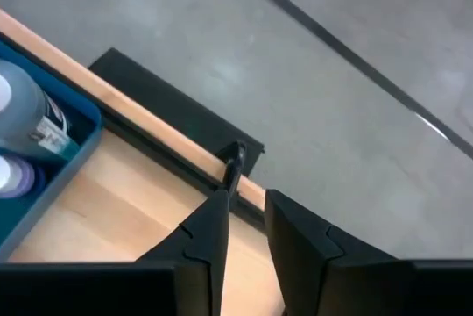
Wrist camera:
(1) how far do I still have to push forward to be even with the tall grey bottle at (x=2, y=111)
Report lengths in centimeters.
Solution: About 6.2 centimeters.
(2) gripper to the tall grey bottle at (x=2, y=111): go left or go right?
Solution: Left.
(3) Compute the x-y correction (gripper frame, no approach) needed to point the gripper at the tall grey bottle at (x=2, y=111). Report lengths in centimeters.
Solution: Left 13.6 centimeters; up 2.3 centimeters.
